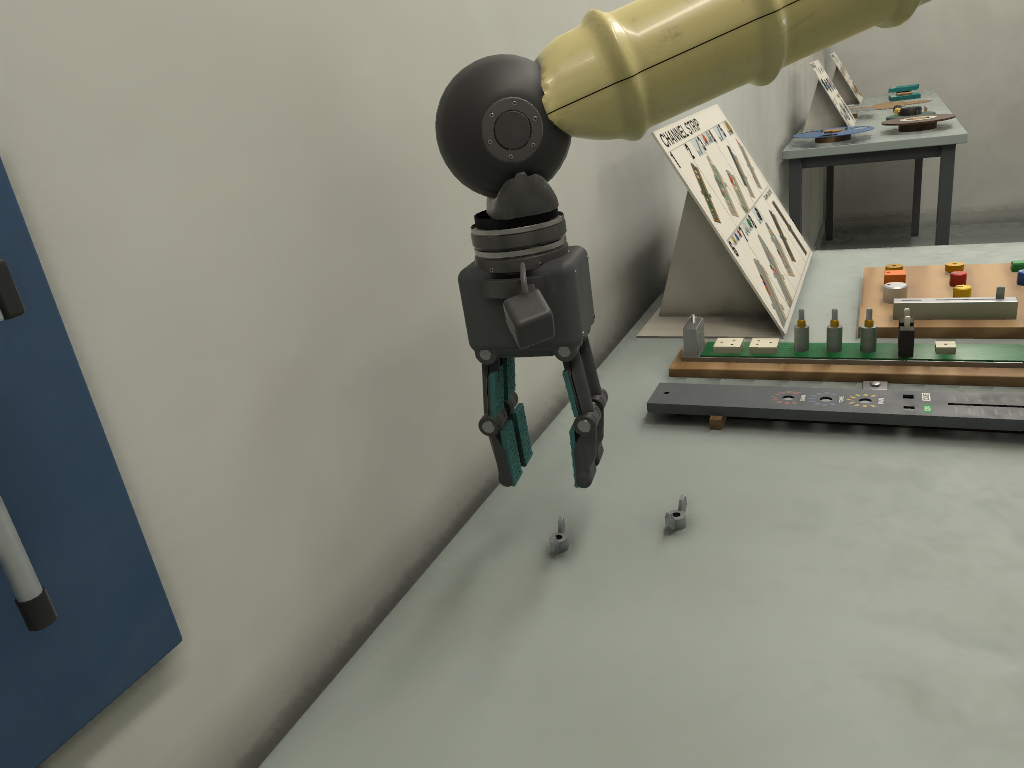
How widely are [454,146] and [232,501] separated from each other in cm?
24.7

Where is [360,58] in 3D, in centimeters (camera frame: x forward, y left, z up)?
(52.1, 10.5, 22.6)

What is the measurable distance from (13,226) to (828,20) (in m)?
0.45

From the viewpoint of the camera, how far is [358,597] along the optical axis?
1.768 ft

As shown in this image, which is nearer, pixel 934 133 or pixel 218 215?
pixel 218 215

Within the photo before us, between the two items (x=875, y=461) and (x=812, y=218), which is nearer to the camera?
(x=875, y=461)

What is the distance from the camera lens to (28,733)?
316mm

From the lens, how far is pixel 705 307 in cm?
105.3

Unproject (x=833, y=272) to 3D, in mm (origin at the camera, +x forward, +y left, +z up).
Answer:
(1178, -505, 175)

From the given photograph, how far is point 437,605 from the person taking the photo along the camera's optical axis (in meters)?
0.55

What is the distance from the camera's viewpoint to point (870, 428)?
698mm

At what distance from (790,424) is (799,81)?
301.1 cm

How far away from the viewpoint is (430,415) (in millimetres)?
619

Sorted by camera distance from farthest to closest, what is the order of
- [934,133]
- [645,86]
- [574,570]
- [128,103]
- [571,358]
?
[934,133] → [574,570] → [571,358] → [645,86] → [128,103]

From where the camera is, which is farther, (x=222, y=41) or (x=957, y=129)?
(x=957, y=129)

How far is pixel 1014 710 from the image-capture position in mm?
395

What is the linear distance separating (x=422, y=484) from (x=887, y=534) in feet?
1.16

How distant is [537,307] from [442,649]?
23.9 centimetres

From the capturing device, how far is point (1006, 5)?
13.434 ft

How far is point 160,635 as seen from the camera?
1.227ft

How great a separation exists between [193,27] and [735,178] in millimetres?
884

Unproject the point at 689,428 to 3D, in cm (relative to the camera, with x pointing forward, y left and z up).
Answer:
(75.0, -17.8, -4.5)

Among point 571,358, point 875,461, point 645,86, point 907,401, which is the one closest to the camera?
point 645,86
